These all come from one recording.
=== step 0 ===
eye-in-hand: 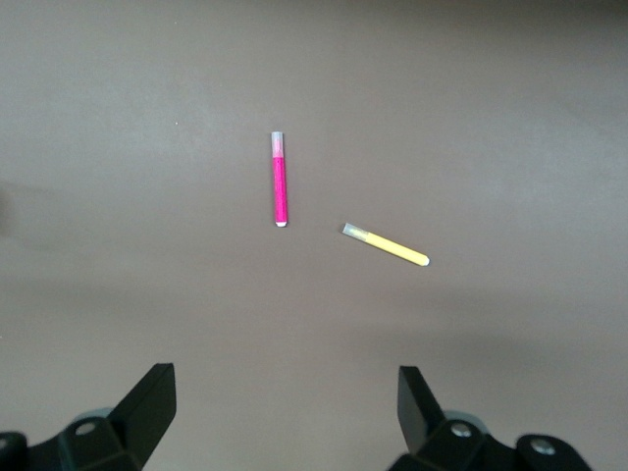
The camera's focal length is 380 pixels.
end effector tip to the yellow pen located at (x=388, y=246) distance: 41 cm
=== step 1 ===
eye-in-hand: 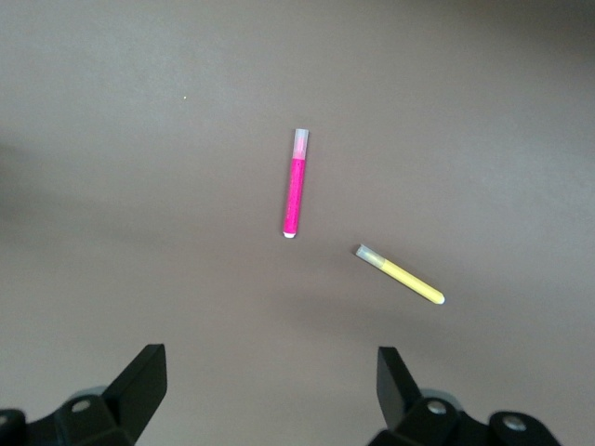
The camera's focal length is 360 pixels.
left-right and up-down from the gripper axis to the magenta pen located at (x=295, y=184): Right 1 cm, up 8 cm
